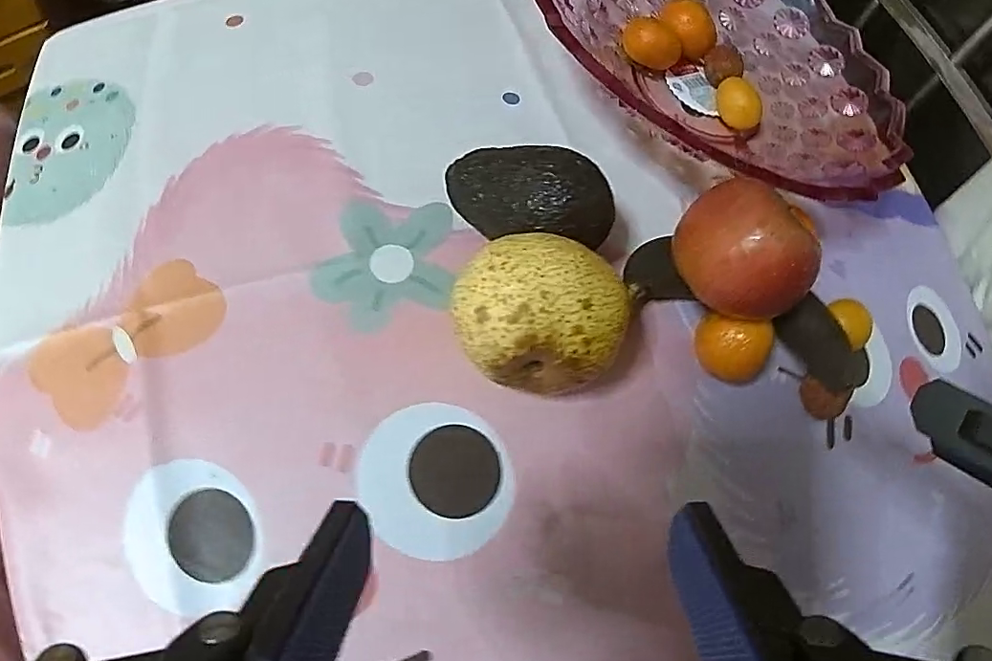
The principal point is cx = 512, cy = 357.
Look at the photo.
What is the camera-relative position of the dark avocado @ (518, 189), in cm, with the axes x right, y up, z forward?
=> (0.2, 7.8, 25.2)
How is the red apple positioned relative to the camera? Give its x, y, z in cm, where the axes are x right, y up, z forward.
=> (9.4, 4.8, 22.6)
